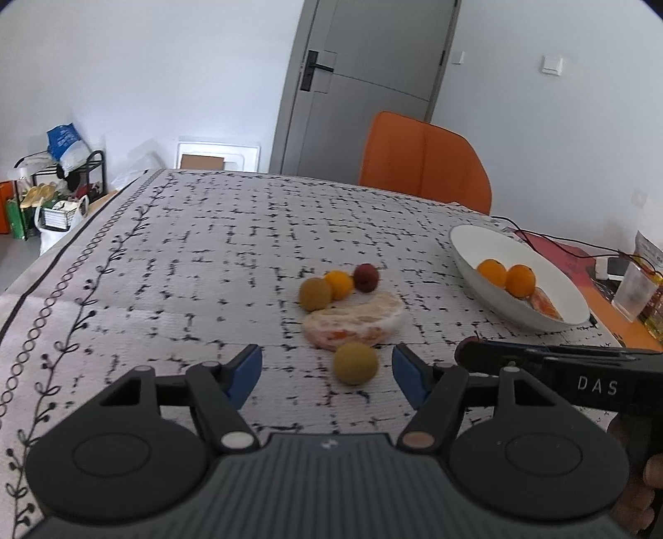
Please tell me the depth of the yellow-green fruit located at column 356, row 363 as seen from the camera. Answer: 174 mm.
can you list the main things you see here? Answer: small round fruits, a pale wrapped-looking piece, white bowl, patterned tablecloth, orange chair, grey door, black gripper
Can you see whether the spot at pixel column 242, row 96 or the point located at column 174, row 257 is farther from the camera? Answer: The spot at pixel column 242, row 96.
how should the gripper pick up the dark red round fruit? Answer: gently, with a light squeeze around its sides
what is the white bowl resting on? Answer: the patterned tablecloth
